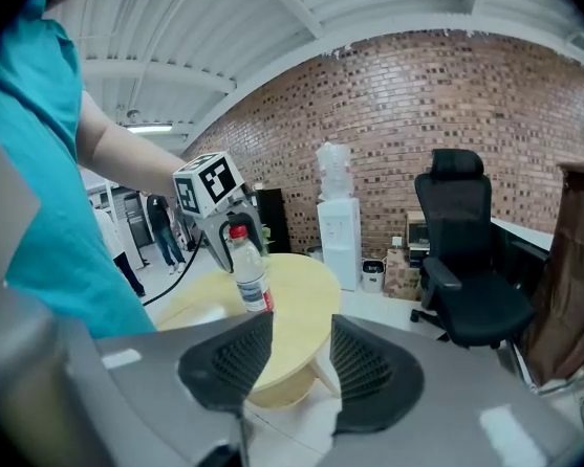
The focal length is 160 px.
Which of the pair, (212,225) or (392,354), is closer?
(392,354)

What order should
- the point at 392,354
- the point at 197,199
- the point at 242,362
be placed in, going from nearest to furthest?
the point at 392,354 < the point at 242,362 < the point at 197,199

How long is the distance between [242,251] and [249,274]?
0.047 m

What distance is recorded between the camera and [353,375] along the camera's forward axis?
70 mm

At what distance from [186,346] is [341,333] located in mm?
86

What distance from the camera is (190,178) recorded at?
187mm

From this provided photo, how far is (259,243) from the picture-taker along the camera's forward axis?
30.2 cm

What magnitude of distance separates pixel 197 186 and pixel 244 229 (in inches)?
4.12

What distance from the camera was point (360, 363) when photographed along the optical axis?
0.067m

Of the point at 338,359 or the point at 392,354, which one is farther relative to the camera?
the point at 338,359

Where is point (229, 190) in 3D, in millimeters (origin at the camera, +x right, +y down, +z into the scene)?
(-93, -64, 223)

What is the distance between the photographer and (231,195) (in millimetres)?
244

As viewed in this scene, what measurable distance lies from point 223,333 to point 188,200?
20.5 centimetres

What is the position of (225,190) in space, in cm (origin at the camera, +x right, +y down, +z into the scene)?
(-9.6, -6.3, 21.9)

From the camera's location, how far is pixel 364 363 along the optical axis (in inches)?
2.51

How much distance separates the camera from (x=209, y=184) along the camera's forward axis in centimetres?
20.0

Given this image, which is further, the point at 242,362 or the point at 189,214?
the point at 189,214

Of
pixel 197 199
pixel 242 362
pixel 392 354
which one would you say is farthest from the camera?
pixel 197 199

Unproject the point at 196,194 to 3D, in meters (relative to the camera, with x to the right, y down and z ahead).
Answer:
(-0.126, -0.051, 0.191)

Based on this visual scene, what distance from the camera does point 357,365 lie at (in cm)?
6.9

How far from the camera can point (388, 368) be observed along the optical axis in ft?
0.159

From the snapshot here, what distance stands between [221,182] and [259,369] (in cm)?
22.0

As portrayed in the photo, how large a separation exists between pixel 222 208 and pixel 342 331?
23.2 centimetres
